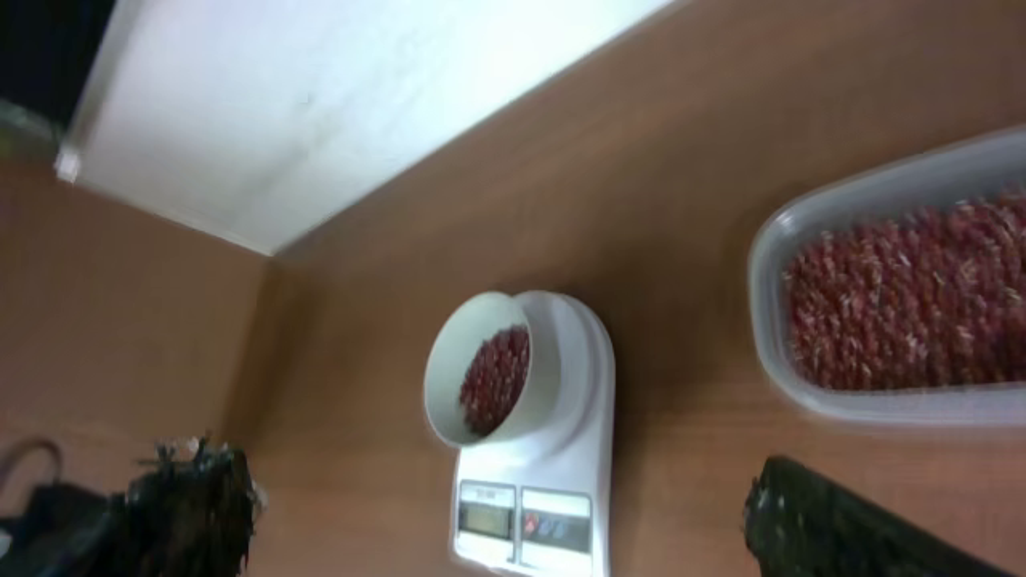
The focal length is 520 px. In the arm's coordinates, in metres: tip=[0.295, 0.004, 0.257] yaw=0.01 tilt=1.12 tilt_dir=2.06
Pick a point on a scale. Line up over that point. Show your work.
Scale: at (533, 478)
Where the gripper would land: (867, 538)
Offset right in the image: about -0.208 m
Offset up in the image: about 0.048 m
Image right, in the arm's axes = (cos(yaw), sin(yaw)) = (cos(0.01), sin(0.01)) = (1.000, 0.010)
Image up, in the arm's axes = (-sin(yaw), cos(yaw)) = (-0.010, 1.000)
Move = offset right * image right + offset up * image up = -0.208 * (1.000, 0.010) + 0.048 * (-0.010, 1.000) = (-0.208, 0.046) m
Goal = tip + move = (0.295, 0.004) + (-0.208, 0.046) = (0.087, 0.050) m
Distance to move = sqrt((-0.208)^2 + 0.046^2) = 0.213 m
Lined up before the move (within 0.02 m)? 0.213 >= 0.02, so no
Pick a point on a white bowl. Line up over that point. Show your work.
White bowl: at (489, 313)
Where the gripper would land: (867, 538)
Offset right in the image: about -0.211 m
Offset up in the image: about 0.173 m
Image right, in the arm's axes = (cos(yaw), sin(yaw)) = (cos(0.01), sin(0.01)) = (1.000, 0.010)
Image up, in the arm's axes = (-sin(yaw), cos(yaw)) = (-0.010, 1.000)
Move = offset right * image right + offset up * image up = -0.211 * (1.000, 0.010) + 0.173 * (-0.010, 1.000) = (-0.213, 0.171) m
Goal = tip + move = (0.295, 0.004) + (-0.213, 0.171) = (0.082, 0.175) m
Distance to move = sqrt((-0.213)^2 + 0.171^2) = 0.273 m
Lined up before the move (within 0.02 m)? 0.273 >= 0.02, so no
